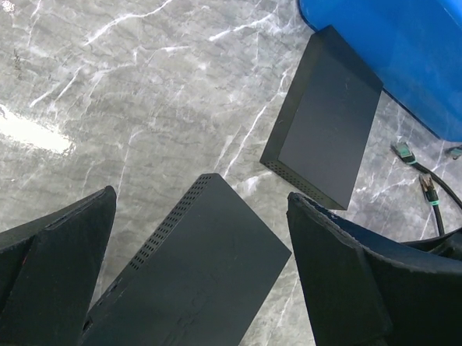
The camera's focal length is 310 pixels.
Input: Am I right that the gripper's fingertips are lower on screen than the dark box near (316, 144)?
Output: Yes.
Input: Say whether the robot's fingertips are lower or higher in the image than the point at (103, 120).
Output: In the image, the robot's fingertips appear lower than the point at (103, 120).
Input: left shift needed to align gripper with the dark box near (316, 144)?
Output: No
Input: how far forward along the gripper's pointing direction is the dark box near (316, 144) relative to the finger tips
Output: About 11.0 cm, forward only.
